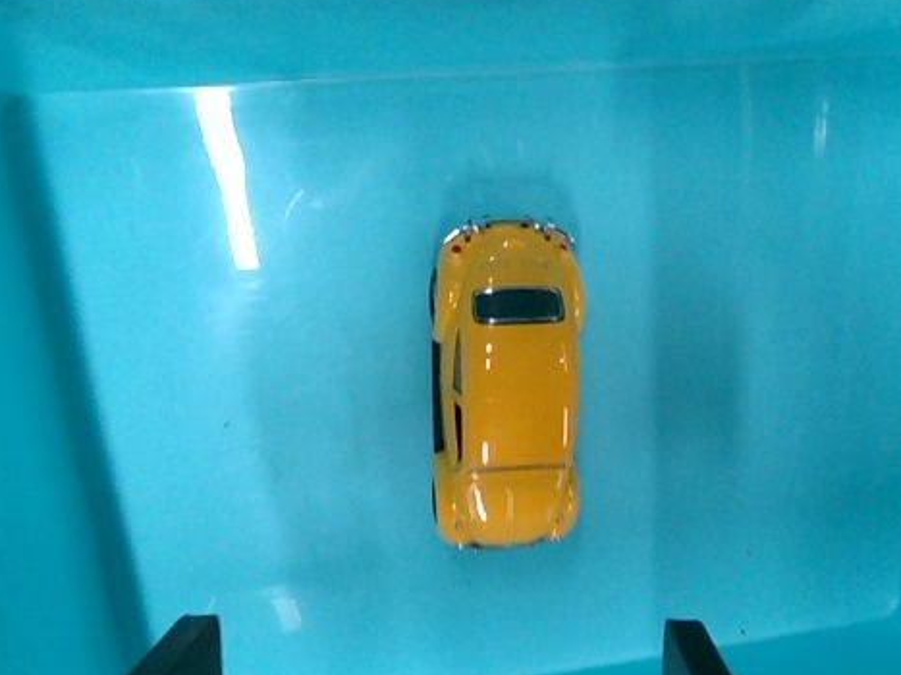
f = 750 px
**Question:** Set the gripper width for the yellow beetle car: how wide is it, in metres? Leave out the unit.
**Answer:** 0.041

**Question:** Can u tell how long the yellow beetle car is
[metres] Leave out the unit.
**Answer:** 0.092

**Question:** At what distance from the camera does the yellow beetle car appear, in metres? Leave out the unit.
**Answer:** 0.201

**Question:** What's the camera depth reading for the teal bin, in metres? Leave out the unit.
**Answer:** 0.215

